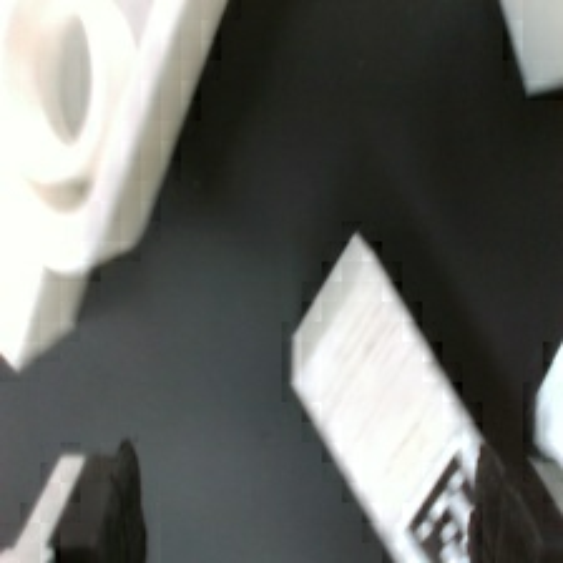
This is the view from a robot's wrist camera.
Tell me: pixel (433, 252) or pixel (375, 413), which is nearer the camera?
Answer:
pixel (375, 413)
Find the distance between pixel (496, 403) and the camera. In millimeters, please.
Answer:
approximately 143mm
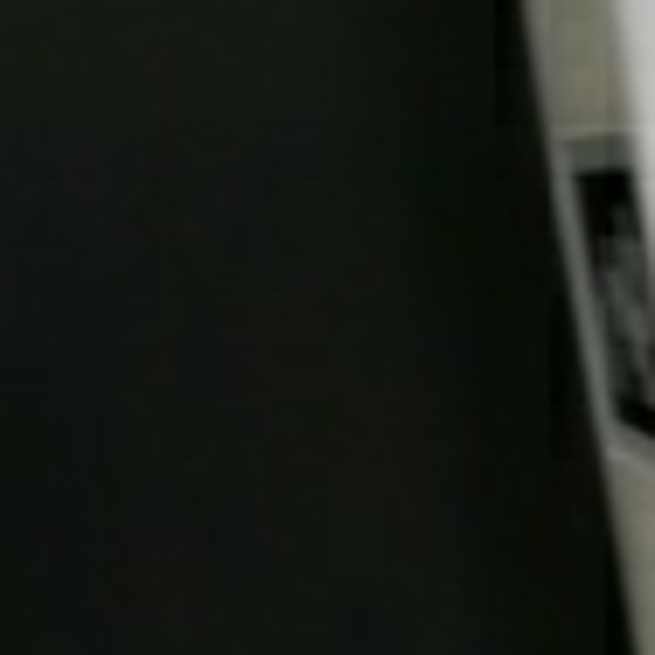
Find the distance between pixel (303, 73) and the camera. In millimeters, please.
Answer:
approximately 149mm
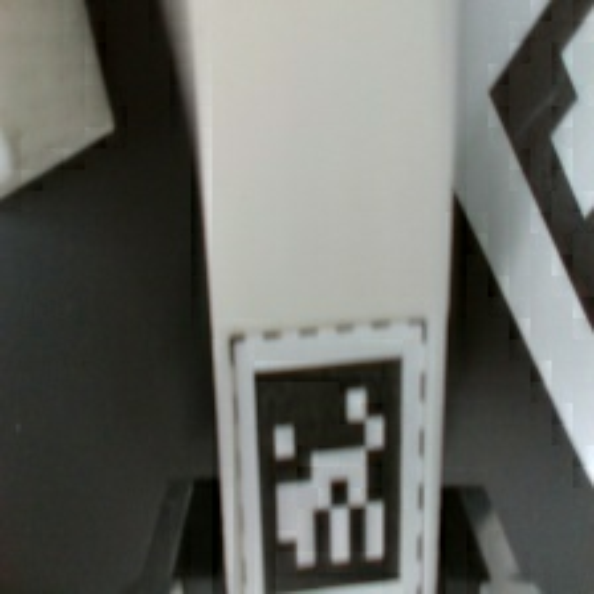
Find the distance between pixel (192, 391) and the camera. In millimeters, please.
Answer:
approximately 91mm
